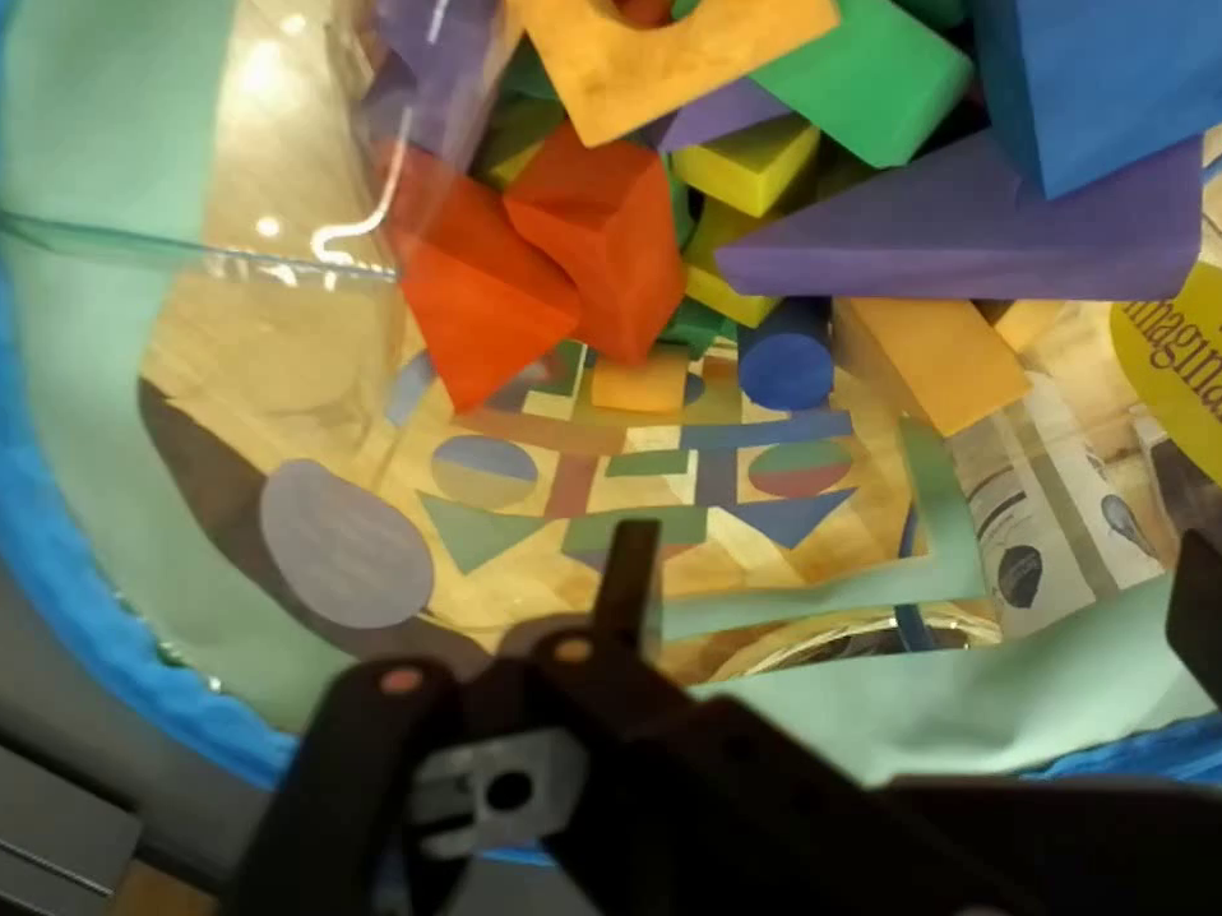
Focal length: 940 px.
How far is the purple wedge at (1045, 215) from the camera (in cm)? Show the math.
Actual size ≈ 12.1 cm
Endpoints: (798, 210), (1199, 219)
Apparent size = √((1199 - 798)² + (219 - 210)²) = 401 px
Depth = focal length · actual size / apparent size = 940 · 12.1 / 401 = 28.4 cm
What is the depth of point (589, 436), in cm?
35.6
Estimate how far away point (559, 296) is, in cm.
30.5
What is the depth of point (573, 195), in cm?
28.4
